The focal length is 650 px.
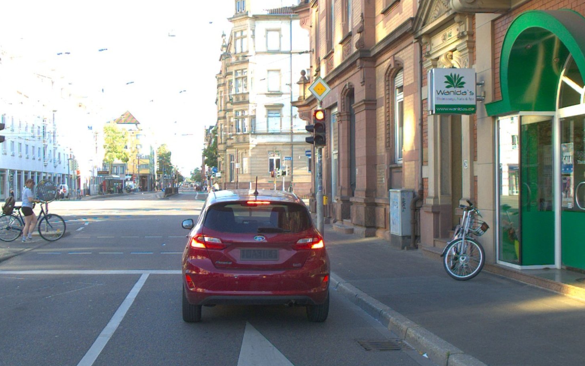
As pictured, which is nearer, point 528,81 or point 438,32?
point 528,81

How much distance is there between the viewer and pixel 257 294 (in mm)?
6800

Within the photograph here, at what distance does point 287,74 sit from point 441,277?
5687 centimetres

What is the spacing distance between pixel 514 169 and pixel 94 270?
744 cm

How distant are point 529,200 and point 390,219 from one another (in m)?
6.97

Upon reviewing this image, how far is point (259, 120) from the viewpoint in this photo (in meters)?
65.5

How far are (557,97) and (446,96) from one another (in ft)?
5.49

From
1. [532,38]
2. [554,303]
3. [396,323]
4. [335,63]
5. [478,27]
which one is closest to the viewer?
[396,323]

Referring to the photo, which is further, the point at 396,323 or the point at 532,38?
the point at 532,38

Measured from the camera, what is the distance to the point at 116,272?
11430 millimetres

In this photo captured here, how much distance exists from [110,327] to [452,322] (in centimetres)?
369

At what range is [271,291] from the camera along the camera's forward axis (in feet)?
22.5

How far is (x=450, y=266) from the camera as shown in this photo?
9.89 metres

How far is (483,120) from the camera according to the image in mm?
10829

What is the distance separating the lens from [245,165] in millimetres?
65947

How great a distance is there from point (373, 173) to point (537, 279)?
338 inches

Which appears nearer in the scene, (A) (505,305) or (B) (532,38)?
(A) (505,305)

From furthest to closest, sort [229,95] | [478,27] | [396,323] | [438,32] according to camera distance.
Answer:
1. [229,95]
2. [438,32]
3. [478,27]
4. [396,323]

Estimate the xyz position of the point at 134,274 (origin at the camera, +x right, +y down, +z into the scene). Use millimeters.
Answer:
(-2779, 1522, 11224)

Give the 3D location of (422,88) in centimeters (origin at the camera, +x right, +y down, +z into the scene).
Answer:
(280, -194, 1404)

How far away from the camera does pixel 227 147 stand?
72068 mm

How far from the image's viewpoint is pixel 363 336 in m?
6.86

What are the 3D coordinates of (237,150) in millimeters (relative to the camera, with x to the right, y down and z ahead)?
(-6022, -3395, 70611)
